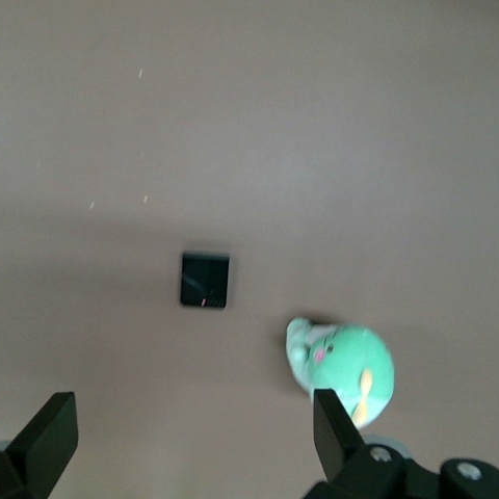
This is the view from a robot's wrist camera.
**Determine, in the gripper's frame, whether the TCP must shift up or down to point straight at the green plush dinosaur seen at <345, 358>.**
Down.

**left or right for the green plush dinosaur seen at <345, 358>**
Right.

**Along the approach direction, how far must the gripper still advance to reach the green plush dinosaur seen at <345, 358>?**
11.5 inches.

